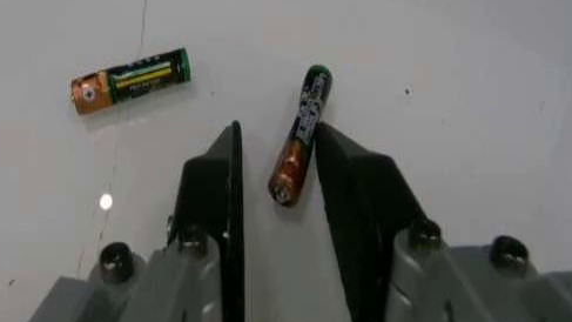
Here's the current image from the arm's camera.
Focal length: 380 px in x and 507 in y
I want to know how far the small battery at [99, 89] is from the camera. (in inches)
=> 5.5
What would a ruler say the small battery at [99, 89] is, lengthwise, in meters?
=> 0.043
